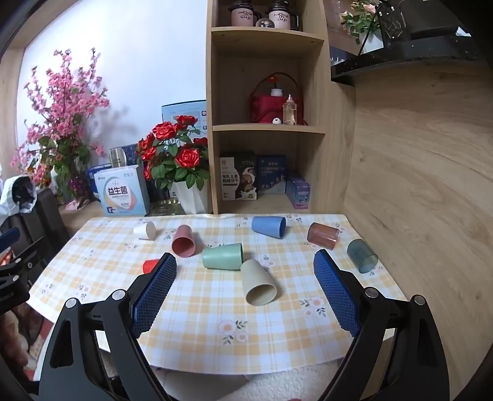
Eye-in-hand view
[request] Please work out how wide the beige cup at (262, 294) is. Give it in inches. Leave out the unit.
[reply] 2.8
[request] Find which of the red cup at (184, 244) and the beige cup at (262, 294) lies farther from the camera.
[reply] red cup
